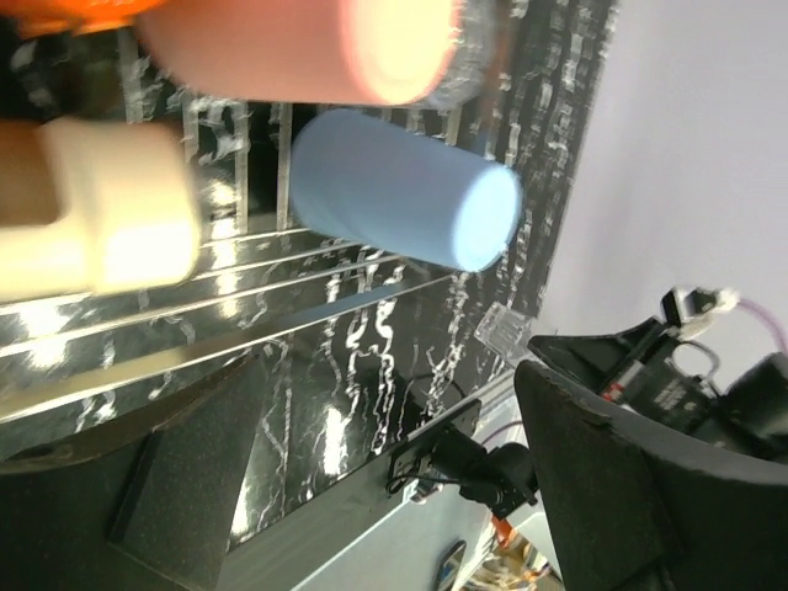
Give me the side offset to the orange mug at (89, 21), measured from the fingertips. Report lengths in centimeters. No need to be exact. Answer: 9 centimeters to the left
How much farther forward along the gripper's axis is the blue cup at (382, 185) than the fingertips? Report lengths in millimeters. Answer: approximately 139 millimeters
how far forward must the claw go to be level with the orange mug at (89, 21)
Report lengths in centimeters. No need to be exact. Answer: approximately 7 centimeters
